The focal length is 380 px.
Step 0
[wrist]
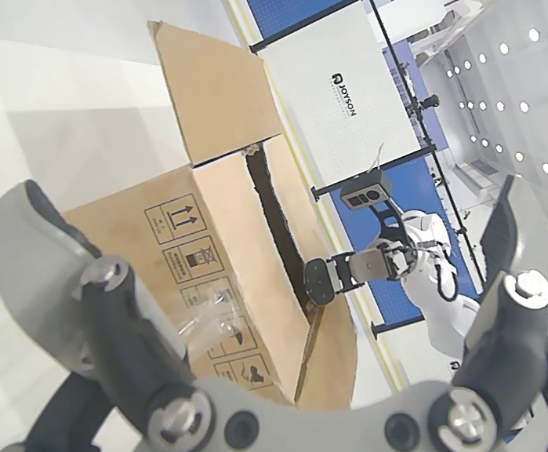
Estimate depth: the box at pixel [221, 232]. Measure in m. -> about 0.316 metres
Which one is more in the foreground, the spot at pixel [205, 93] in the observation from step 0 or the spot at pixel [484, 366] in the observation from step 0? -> the spot at pixel [484, 366] in the observation from step 0
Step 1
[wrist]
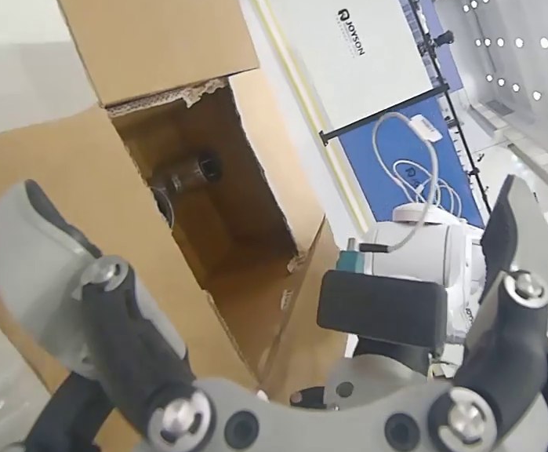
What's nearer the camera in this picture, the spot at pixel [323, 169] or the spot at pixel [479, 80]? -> the spot at pixel [323, 169]
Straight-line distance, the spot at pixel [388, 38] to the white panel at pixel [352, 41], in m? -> about 0.288 metres
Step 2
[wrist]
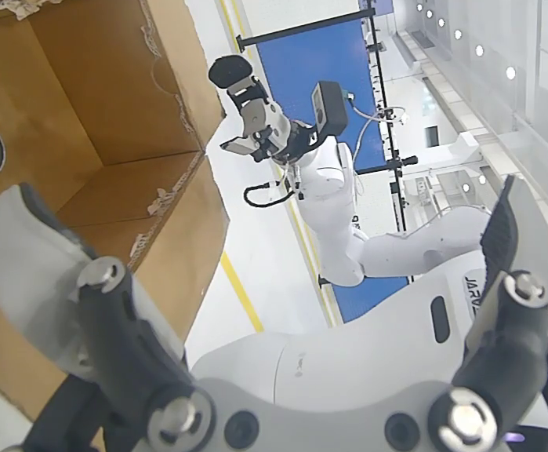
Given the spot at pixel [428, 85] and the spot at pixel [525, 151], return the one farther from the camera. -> the spot at pixel [428, 85]
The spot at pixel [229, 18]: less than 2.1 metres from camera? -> no
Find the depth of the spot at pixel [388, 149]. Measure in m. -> about 3.608 metres
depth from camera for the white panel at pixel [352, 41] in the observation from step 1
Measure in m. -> about 2.781 metres
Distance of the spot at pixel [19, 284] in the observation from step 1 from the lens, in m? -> about 0.086 metres
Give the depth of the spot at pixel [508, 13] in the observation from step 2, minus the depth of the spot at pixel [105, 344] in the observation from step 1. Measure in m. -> 5.485 metres
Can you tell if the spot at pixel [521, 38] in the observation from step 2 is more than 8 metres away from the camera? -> no
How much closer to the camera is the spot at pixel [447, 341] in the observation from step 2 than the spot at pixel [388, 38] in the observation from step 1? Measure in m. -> 2.234 metres
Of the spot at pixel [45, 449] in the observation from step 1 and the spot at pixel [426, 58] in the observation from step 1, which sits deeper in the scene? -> the spot at pixel [426, 58] in the observation from step 1
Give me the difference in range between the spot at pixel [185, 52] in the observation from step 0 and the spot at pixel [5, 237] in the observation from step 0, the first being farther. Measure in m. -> about 0.219 metres
